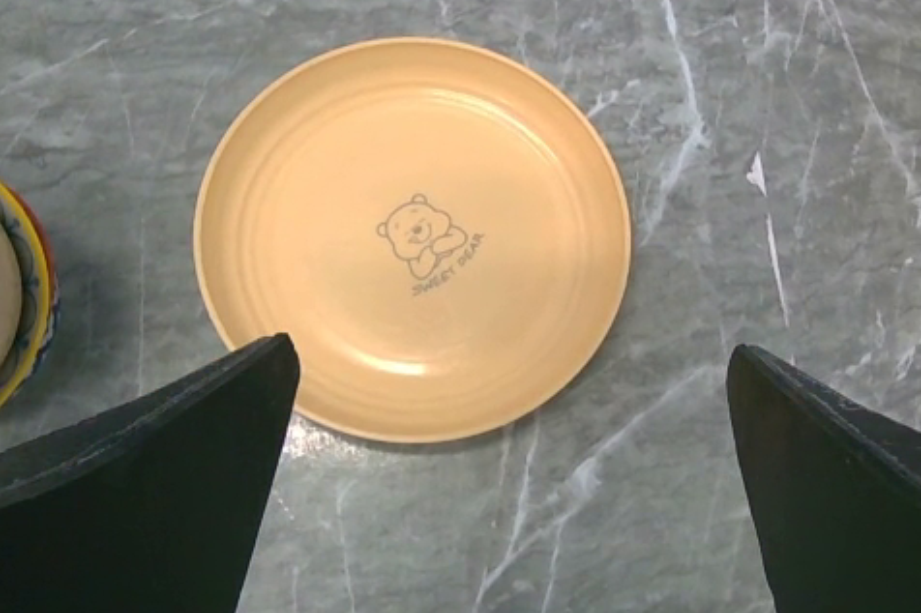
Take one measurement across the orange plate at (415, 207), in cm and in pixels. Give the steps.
True size ≈ 20.0 cm
Opposite edges: (261, 93), (568, 382)
Size in pixels = √((568 - 261)² + (382 - 93)²) = 422 px
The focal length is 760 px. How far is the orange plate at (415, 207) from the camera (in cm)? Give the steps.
Depth = focal length × true size / size in pixels = 760 × 20.0 / 422 = 36.0 cm
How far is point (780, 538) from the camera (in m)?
0.117
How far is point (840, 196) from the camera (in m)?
0.421
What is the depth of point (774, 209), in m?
0.412
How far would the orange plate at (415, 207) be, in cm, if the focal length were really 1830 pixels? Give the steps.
Depth = focal length × true size / size in pixels = 1830 × 20.0 / 422 = 86.7 cm
